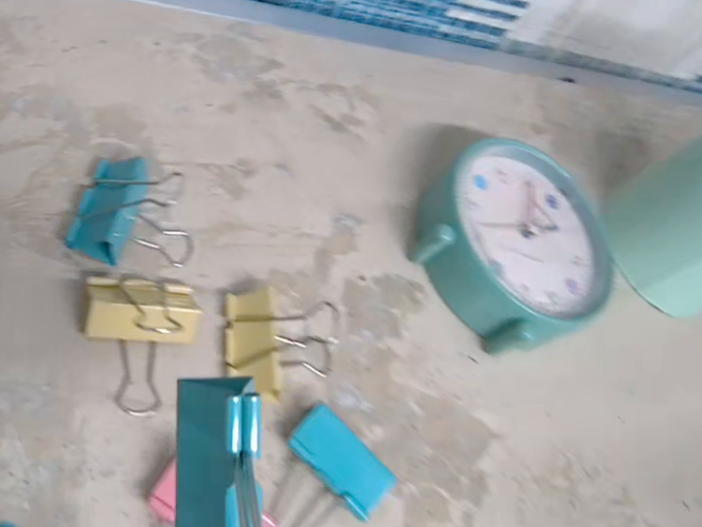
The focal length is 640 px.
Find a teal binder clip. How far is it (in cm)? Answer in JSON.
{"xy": [114, 200], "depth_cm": 31.0}
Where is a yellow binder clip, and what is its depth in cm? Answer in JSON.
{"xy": [254, 342], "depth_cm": 30.9}
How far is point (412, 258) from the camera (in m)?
0.386
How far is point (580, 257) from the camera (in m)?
0.403
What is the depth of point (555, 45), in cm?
55.2
